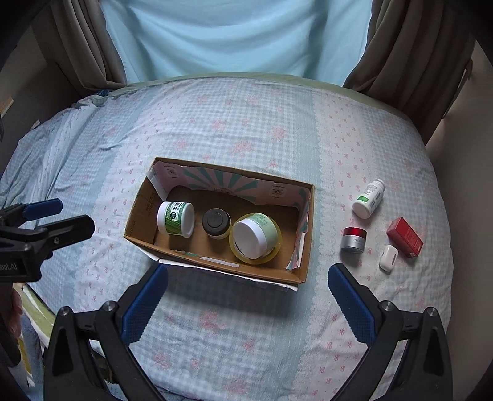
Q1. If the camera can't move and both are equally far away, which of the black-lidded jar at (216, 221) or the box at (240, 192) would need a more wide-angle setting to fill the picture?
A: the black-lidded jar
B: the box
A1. B

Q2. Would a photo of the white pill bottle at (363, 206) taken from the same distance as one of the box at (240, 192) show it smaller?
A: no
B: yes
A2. B

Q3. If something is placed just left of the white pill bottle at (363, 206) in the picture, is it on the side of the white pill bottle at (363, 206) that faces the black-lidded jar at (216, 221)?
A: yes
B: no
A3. A

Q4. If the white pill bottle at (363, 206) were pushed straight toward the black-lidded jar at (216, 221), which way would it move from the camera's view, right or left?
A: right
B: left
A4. B

